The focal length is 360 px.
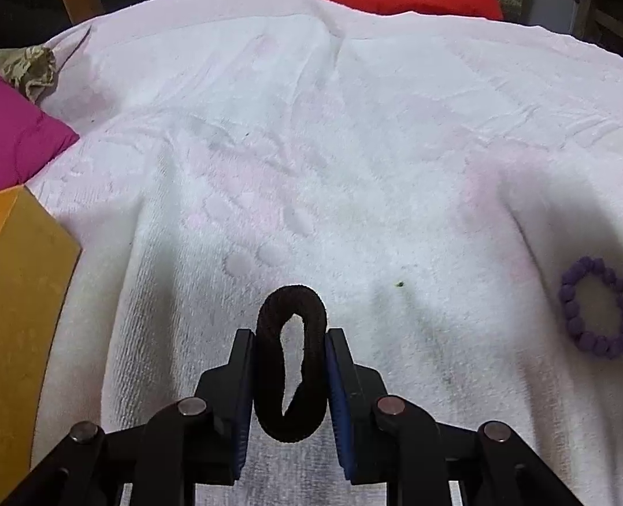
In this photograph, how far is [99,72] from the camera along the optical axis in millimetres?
368

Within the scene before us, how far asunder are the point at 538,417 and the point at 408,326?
3.01 inches

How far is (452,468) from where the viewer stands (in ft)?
0.219

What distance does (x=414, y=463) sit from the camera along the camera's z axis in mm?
61

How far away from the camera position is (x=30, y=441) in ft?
0.396

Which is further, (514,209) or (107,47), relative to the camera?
(107,47)

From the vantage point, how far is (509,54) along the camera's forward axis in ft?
1.110

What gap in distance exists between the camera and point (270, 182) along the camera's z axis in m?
0.213

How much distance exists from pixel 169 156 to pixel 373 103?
0.164 m

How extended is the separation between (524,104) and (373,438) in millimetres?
308

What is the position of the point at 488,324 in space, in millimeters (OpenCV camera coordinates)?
(84, 33, 151)

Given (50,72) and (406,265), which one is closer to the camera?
(406,265)

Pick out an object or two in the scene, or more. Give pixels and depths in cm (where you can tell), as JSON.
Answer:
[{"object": "white towel", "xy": [343, 140], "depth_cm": 23.6}, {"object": "black hair tie", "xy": [290, 365]}]

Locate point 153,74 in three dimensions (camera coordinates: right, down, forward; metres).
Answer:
(-0.197, -0.228, 0.376)

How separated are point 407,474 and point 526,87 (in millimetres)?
360

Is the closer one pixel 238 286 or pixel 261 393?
pixel 261 393

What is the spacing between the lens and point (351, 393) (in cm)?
8.6

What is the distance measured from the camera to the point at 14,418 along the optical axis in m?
0.114
